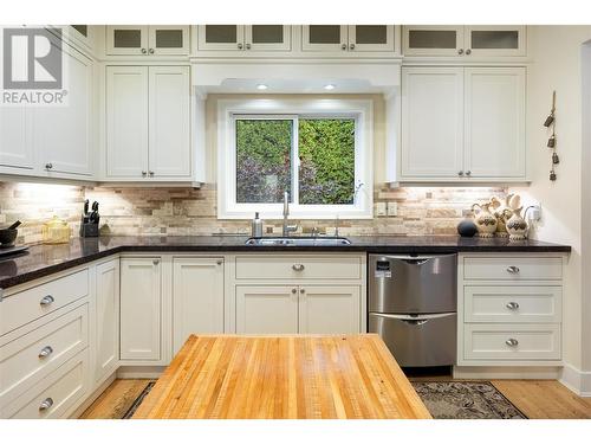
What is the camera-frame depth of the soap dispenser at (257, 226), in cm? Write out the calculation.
Edge pixels: (257, 211), (257, 237)
True size across the view ≈ 20.1 cm
Size in pixels = 237 − 211 = 26 px
Focal length ≈ 400 px
Depth = focal length × true size / size in pixels = 400 × 20.1 / 26 = 309.2 cm
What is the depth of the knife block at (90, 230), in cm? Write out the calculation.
Edge pixels: (80, 230), (99, 230)
True size across the view ≈ 14.8 cm
Size in pixels = 99 − 80 = 19 px
Depth = focal length × true size / size in pixels = 400 × 14.8 / 19 = 311.6 cm
